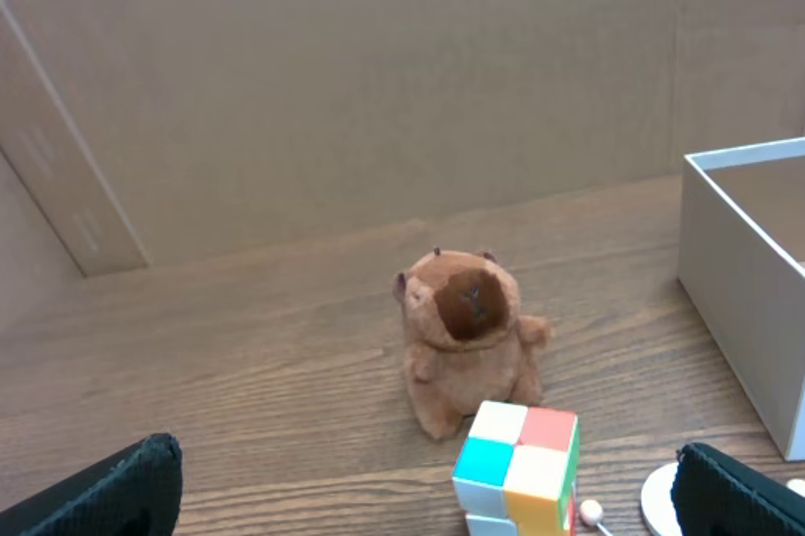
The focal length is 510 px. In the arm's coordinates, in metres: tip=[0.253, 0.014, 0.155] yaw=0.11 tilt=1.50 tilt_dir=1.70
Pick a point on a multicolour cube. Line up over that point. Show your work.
Multicolour cube: pixel (517, 461)
Where the gripper would land: below the picture
Gap right in the picture ≈ 0.018 m
Gap up in the picture ≈ 0.093 m
Picture right, in the arm's axes = (cos(yaw), sin(yaw)) = (cos(0.11), sin(0.11)) = (0.994, 0.110)
Picture up, in the arm's axes = (-sin(yaw), cos(yaw)) = (-0.110, 0.994)
Move = gap right * picture right + gap up * picture up = 0.018 * (0.994, 0.110) + 0.093 * (-0.110, 0.994) = (0.008, 0.094) m
Goal = tip + move = (0.253, 0.014) + (0.008, 0.094) = (0.261, 0.108) m
Length of the move = sqrt(0.008^2 + 0.094^2) = 0.094 m
Already lined up (within 0.02 m)? 0.094 >= 0.02, so no
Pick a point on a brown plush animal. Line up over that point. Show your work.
Brown plush animal: pixel (472, 342)
Where the gripper would land: below the picture
Gap right in the picture ≈ 0.004 m
Gap up in the picture ≈ 0.158 m
Picture right, in the arm's axes = (cos(yaw), sin(yaw)) = (cos(0.11), sin(0.11)) = (0.994, 0.110)
Picture up, in the arm's axes = (-sin(yaw), cos(yaw)) = (-0.110, 0.994)
Move = gap right * picture right + gap up * picture up = 0.004 * (0.994, 0.110) + 0.158 * (-0.110, 0.994) = (-0.013, 0.157) m
Goal = tip + move = (0.253, 0.014) + (-0.013, 0.157) = (0.240, 0.171) m
Length of the move = sqrt((-0.013)^2 + 0.157^2) = 0.158 m
Already lined up (within 0.02 m)? 0.158 >= 0.02, so no
